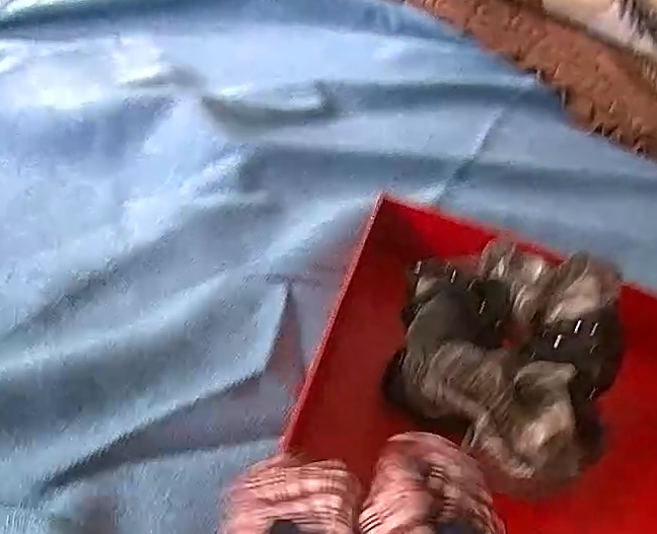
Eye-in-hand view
Query: Estimate depth: the grey scrunchie at (506, 357).
(A) 5 cm (B) 2 cm (C) 20 cm (D) 10 cm
Result: C
Query: Is the spot at pixel (323, 348) nearer than 50 cm to the camera or not?
(A) No (B) Yes
Result: B
Query: what depth is the spot at pixel (558, 526) at
(A) 29 cm (B) 20 cm (C) 14 cm (D) 41 cm
Result: B
Query: Estimate the camera's range to the spot at pixel (254, 362).
(A) 24 cm (B) 46 cm (C) 90 cm (D) 12 cm
Result: A
Query: Work out which of the spot at pixel (257, 145) and the spot at pixel (152, 226) is closer to the camera.
(A) the spot at pixel (257, 145) (B) the spot at pixel (152, 226)
Result: B
